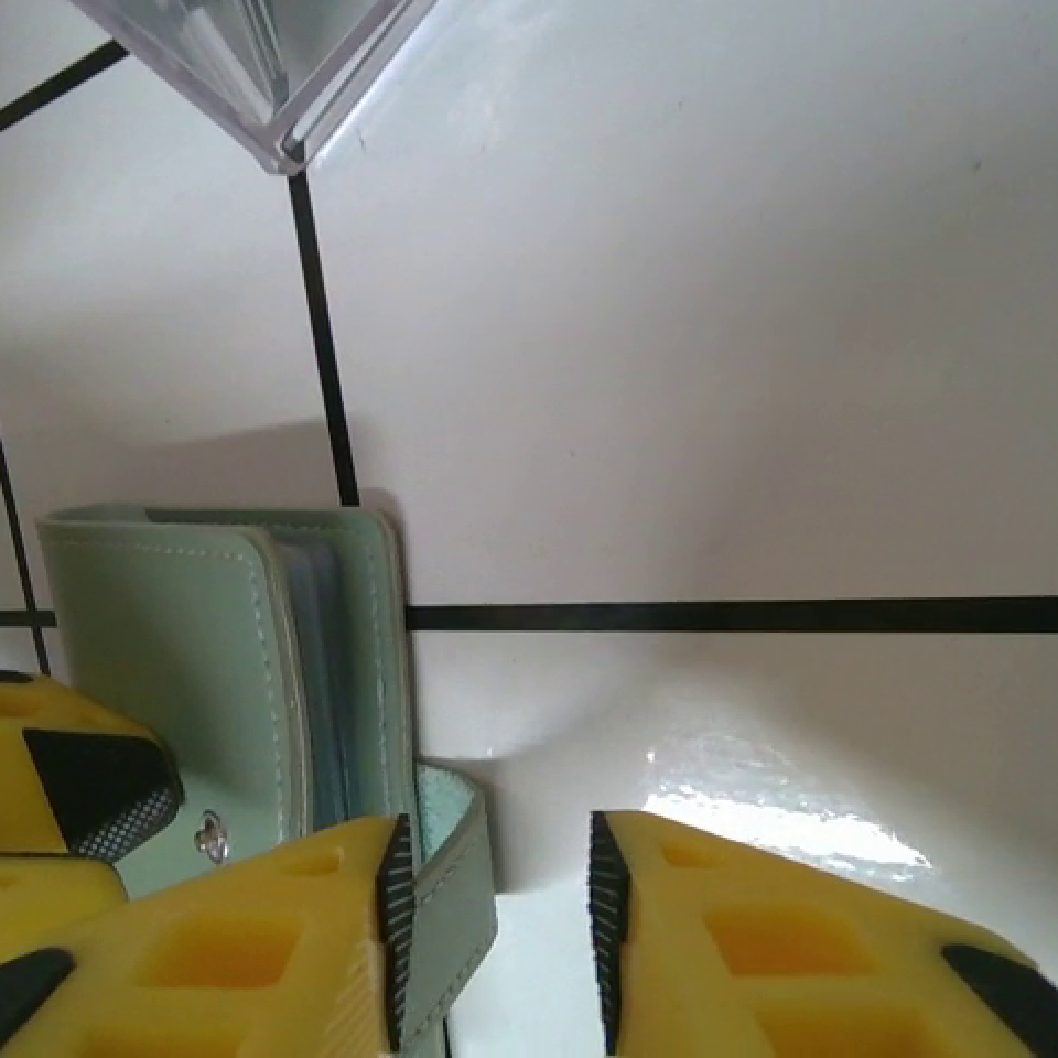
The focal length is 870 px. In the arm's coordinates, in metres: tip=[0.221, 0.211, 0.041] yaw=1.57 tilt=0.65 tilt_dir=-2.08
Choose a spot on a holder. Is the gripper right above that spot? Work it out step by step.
Holder: pixel (219, 662)
Spot straight below the gripper: (627, 755)
Offset right in the picture ~ -0.057 m
Offset up in the picture ~ 0.010 m
Picture right, in the arm's axes = (cos(yaw), sin(yaw)) = (cos(1.57), sin(1.57)) = (0.001, 1.000)
Picture up, in the arm's axes = (-sin(yaw), cos(yaw)) = (-1.000, 0.001)
Move = offset right * picture right + offset up * picture up = -0.057 * (0.001, 1.000) + 0.010 * (-1.000, 0.001) = (-0.010, -0.057) m
Goal = tip + move = (0.221, 0.211) + (-0.010, -0.057) = (0.211, 0.154) m
Distance to move = sqrt((-0.010)**2 + (-0.057)**2) = 0.058 m
Lined up (within 0.02 m)? 0.058 >= 0.02, so no
